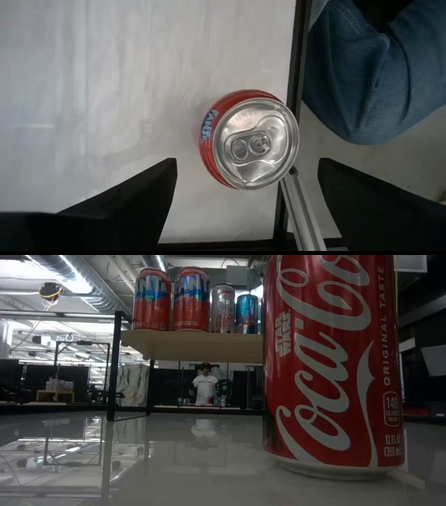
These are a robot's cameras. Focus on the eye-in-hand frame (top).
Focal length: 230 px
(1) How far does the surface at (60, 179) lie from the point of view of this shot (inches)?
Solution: about 8.9 in
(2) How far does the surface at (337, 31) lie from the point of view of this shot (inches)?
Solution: about 14.4 in
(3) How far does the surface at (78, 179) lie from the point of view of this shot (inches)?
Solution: about 9.0 in
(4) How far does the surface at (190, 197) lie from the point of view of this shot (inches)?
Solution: about 10.0 in
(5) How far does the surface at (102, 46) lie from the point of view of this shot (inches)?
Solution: about 8.8 in
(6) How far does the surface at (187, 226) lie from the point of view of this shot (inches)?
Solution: about 10.1 in
